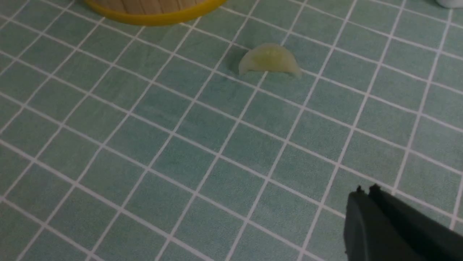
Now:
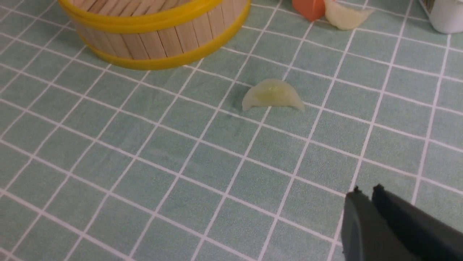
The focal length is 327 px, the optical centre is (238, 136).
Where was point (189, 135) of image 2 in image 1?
[184, 94]
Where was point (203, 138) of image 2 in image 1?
[198, 99]
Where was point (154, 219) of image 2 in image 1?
[147, 174]
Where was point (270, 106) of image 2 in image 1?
[267, 70]
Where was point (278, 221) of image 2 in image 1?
[269, 183]
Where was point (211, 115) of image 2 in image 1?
[207, 76]
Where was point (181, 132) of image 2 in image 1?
[176, 91]
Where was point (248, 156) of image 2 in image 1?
[242, 119]
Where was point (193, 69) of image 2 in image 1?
[189, 27]
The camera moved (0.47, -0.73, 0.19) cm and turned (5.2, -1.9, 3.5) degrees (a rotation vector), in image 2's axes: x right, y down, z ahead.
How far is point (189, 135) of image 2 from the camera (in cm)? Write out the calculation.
Match in image 1: (184, 94)
Lens distortion: small
Corrected for the turn = (184, 94) rotated by (-5.2, 1.9, -3.5) degrees = (194, 127)
Parallax in y = 127 - 135 = -8 px, too small to triangulate
Estimated depth ~ 32.6 cm
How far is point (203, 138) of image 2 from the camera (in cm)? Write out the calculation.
Match in image 1: (198, 99)
Lens distortion: small
Corrected for the turn = (198, 99) rotated by (-5.2, 1.9, -3.5) degrees = (208, 131)
Parallax in y = 131 - 138 = -7 px, too small to triangulate
Estimated depth ~ 32.2 cm
